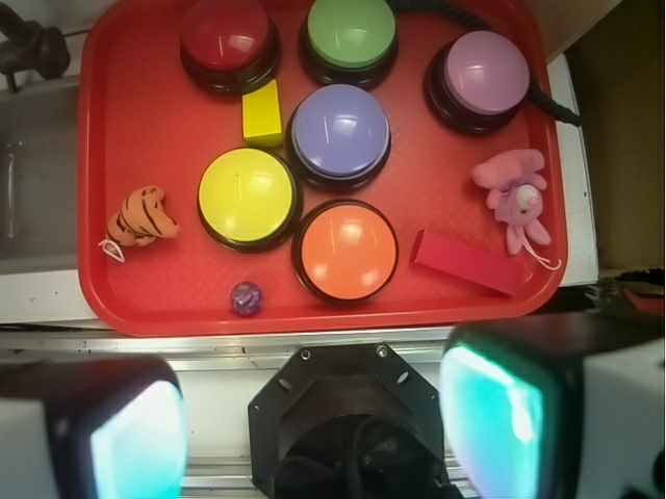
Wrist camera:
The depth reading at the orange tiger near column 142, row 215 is 24.6cm.
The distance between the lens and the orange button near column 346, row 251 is 25.4cm.
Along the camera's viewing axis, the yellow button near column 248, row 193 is 25.4cm out.
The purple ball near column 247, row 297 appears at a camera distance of 26.9cm.
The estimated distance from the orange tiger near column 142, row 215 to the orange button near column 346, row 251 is 15.1cm.
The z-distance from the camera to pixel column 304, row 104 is 25.9cm.
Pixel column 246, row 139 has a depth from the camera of 26.9cm.
